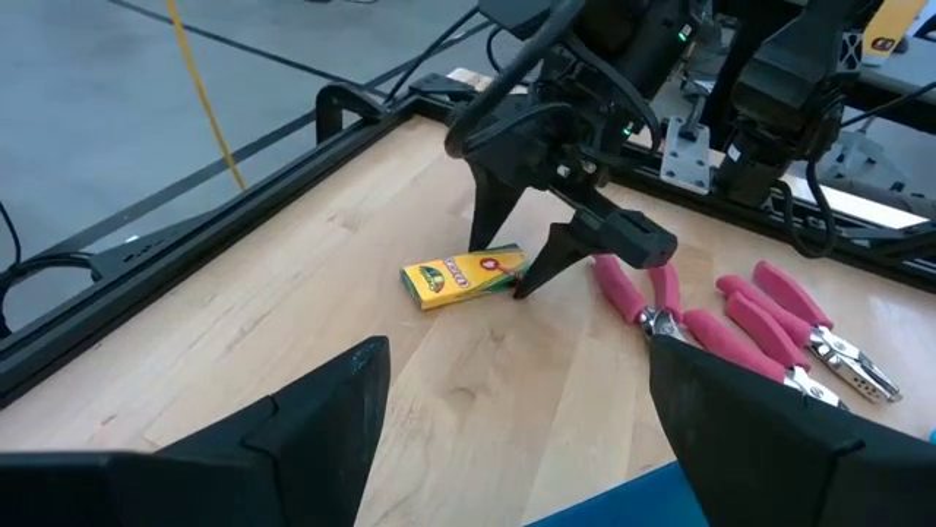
- the yellow crayon pack @ (446, 280) forward offset from the jaw tips along the gripper's pointing direction (meters): 0.215
- end effector lateral offset to the yellow crayon pack @ (446, 280) (meters; positive means right): -0.029
